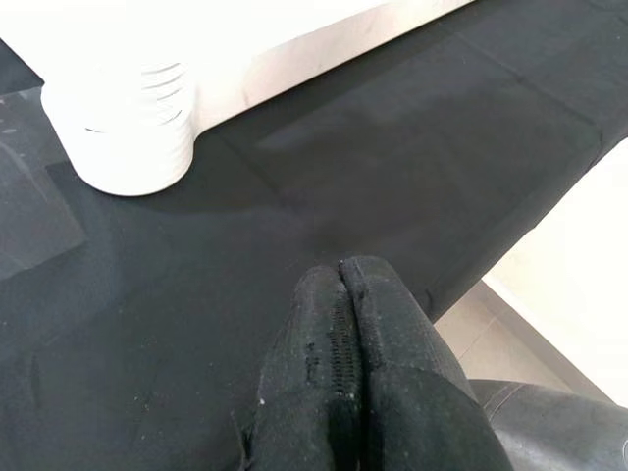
Q: Tell me which of point 213,298 and point 280,92 sits nearer to the lens.
A: point 213,298
Q: Tell me which of point 306,187 and point 195,365 sits nearer to the lens.
A: point 195,365
Q: Tell me which of point 104,339 and point 179,233 sits nearer to the lens.
A: point 104,339
Q: Depth to point 227,287, please.
A: approximately 19.2cm
Q: Find the real distance, not the image one, between point 195,365 and point 306,187.
A: approximately 10.4cm
